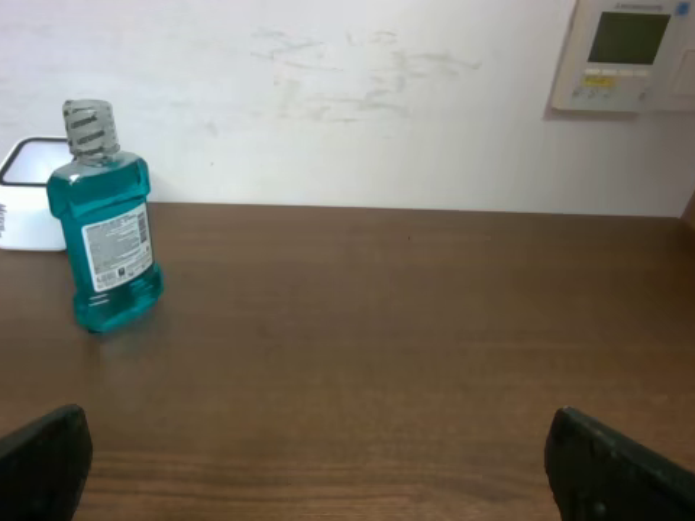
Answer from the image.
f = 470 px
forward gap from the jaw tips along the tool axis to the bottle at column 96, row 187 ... 251 mm
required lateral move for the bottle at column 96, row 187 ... Left
